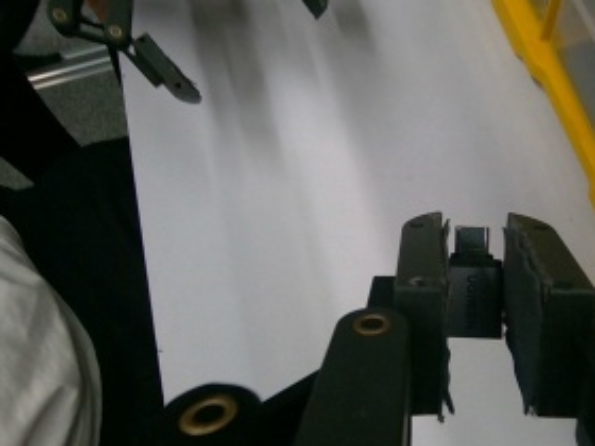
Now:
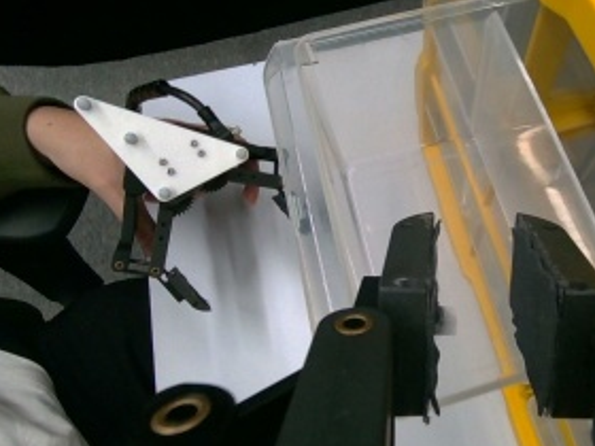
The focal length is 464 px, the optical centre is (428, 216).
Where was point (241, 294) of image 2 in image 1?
[244, 110]
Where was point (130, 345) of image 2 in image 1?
[116, 199]
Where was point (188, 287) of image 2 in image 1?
[164, 60]
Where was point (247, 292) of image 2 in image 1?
[252, 108]
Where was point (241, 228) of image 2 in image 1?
[239, 36]
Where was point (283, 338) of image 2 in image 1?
[301, 162]
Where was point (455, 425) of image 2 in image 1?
hidden
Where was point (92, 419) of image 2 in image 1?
[74, 282]
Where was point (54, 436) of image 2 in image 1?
[15, 284]
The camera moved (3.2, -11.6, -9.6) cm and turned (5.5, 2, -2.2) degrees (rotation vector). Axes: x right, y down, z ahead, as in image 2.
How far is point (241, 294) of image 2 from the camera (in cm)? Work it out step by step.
Match in image 1: (244, 110)
Lens distortion: small
Without the rotation = (244, 110) rotated by (-5.5, -2, 2.2) degrees = (232, 148)
Shift in y = 148 - 294 = -146 px
Pixels from centre = 148 - 216 = -68 px
Depth = (focal length × move down - pixels from centre × move ahead) / shift = (464 × (-11.6) - (-68) × (-9.6)) / (-146) = (-5382.4 - 652.8) / (-146) = -6035.2 / (-146) = 41.3 cm
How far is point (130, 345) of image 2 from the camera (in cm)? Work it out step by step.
Match in image 1: (116, 199)
Lens distortion: small
Without the rotation = (116, 199) rotated by (-5.5, -2, 2.2) degrees = (92, 231)
Shift in y = 231 - 345 = -114 px
Pixels from centre = 231 - 216 = 15 px
Depth = (focal length × move down - pixels from centre × move ahead) / shift = (464 × (-11.6) - 15 × (-9.6)) / (-114) = (-5382.4 - (-144)) / (-114) = -5238.4 / (-114) = 46.0 cm
